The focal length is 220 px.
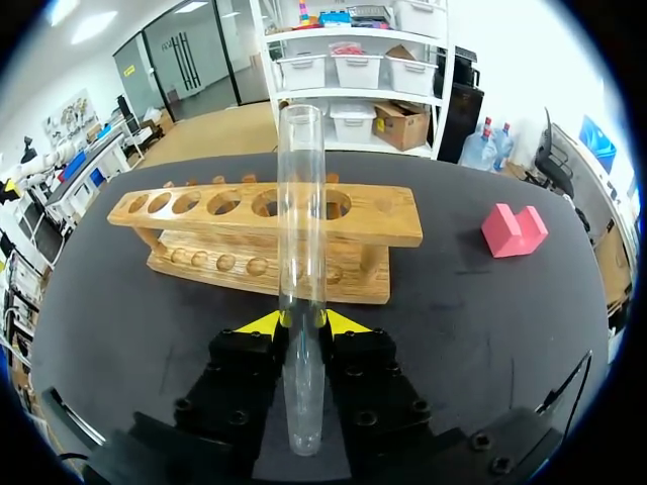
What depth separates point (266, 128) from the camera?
210.7 cm

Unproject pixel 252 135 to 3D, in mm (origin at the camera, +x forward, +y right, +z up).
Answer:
(2036, -616, 1053)

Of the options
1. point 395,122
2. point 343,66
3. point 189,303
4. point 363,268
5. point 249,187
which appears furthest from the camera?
point 395,122

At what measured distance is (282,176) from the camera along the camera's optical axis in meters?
0.09

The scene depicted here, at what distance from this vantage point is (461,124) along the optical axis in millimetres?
1143

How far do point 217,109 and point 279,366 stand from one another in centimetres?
382.1

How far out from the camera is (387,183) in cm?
23.7

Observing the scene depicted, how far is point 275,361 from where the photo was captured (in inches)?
2.89

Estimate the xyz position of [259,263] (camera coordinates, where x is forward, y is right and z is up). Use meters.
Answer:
(0.168, -0.041, -0.022)

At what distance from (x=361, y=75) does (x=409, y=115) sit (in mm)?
400

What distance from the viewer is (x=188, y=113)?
2.88 metres

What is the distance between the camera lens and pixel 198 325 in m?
0.15

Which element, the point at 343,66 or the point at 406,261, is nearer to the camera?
the point at 406,261

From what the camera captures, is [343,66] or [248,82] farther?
[248,82]

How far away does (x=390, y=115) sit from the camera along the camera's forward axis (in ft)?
3.63

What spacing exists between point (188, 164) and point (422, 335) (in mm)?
407

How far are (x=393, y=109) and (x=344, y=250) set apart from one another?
142.3 cm

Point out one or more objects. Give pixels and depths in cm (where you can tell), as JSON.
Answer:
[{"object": "tube", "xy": [301, 232], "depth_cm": 8.9}, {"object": "pink block", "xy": [515, 228]}, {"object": "rack", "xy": [264, 227], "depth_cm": 9.9}]
